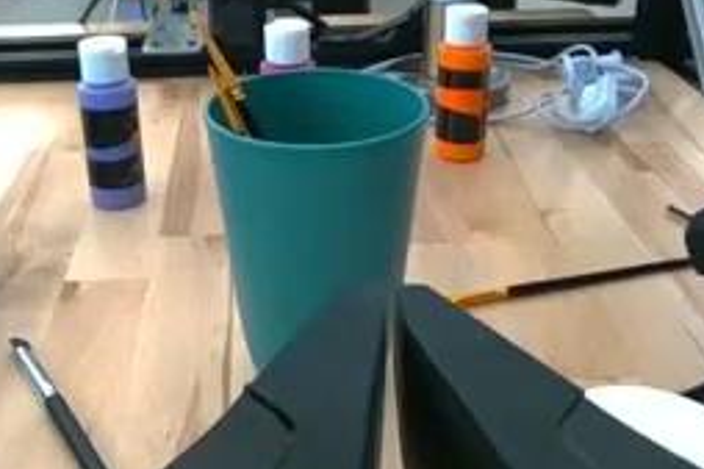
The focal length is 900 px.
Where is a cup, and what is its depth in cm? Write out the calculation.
Location: (317, 181)
Edges: (226, 228), (415, 195)
Size in the image = sqrt((415 - 226)**2 + (228 - 195)**2) = 192 px
True size ~ 7.3 cm
Depth = focal length * true size / size in the image = 900 * 7.3 / 192 = 34.2 cm
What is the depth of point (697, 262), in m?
0.403
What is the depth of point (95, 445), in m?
0.360
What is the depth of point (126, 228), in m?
0.515
